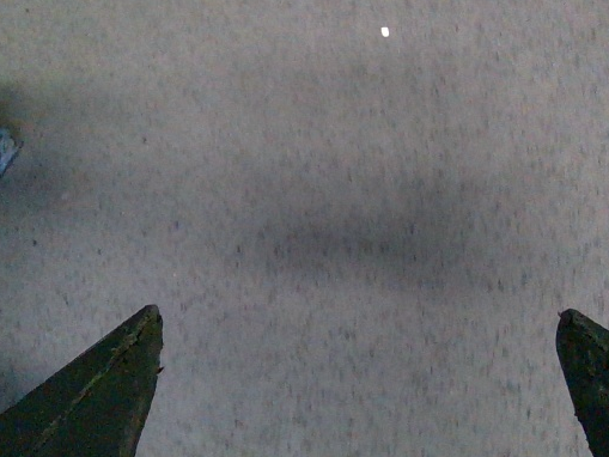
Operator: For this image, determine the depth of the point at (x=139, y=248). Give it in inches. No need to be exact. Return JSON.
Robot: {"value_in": 12}
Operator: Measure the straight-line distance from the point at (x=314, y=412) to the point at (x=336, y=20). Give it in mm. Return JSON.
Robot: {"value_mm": 253}
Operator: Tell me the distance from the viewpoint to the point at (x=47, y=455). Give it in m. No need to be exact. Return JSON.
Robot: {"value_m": 0.07}
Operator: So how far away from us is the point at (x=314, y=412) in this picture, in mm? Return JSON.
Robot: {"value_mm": 249}
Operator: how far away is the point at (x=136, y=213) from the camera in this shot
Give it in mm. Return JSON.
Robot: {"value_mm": 312}
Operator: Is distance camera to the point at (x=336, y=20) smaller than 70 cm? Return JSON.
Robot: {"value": true}
